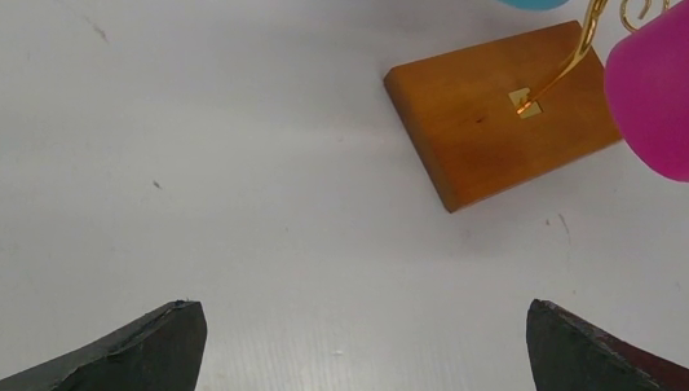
Where along the depth axis is the spot at pixel (x=630, y=271), counting from the camera? About 46.3cm.
Depth estimate for the spot at pixel (x=25, y=389), please. About 8.5cm.
How far away does the spot at pixel (x=425, y=372) sit from the point where this was shot? About 38.0cm.
Which is closer to the camera if you compare the spot at pixel (x=378, y=240) and the spot at pixel (x=674, y=22)? The spot at pixel (x=674, y=22).
